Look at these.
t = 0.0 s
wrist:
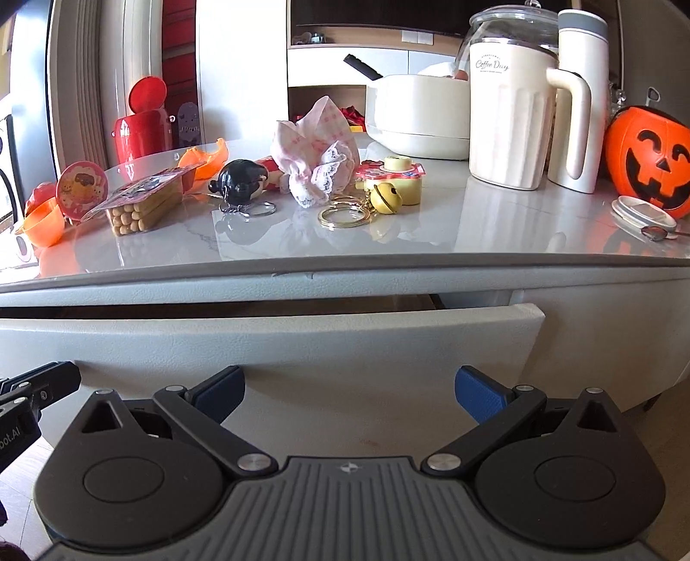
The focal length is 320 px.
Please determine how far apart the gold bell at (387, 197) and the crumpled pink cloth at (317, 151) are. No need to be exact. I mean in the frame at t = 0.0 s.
about 6 centimeters
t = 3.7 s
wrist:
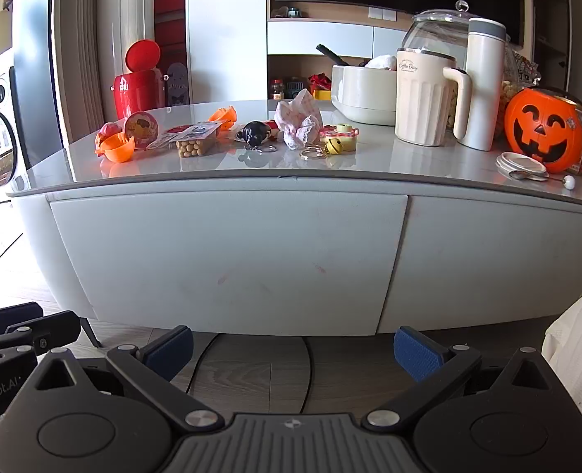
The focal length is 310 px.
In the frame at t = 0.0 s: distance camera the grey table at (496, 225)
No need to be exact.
about 18 centimeters
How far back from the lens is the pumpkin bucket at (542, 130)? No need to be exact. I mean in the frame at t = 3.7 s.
about 33 centimeters
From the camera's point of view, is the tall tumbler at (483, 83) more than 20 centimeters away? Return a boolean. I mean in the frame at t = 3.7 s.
true
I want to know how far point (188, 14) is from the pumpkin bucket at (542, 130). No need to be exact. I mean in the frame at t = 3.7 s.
about 167 centimeters
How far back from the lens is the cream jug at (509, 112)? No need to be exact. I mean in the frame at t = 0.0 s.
about 22 centimeters
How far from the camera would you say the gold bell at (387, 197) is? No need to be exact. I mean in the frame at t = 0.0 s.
about 18 centimeters
